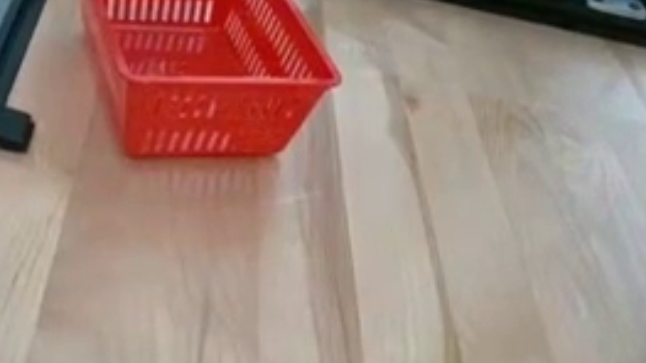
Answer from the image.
depth reading for point (435,101) (millimeters) = 530
point (384,278) compared to point (453,99), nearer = point (384,278)
distance from camera to point (3,64) (millimeters) = 428
point (566,13) distance from viewpoint (millimeters) = 660
point (200,145) range from camera (millimeters) = 406
point (74,231) depth value (millimeters) = 347
distance between point (384,278) and point (3,64) (millimeters) = 237
3D distance between point (453,99) and point (435,101) (millimeters) = 15
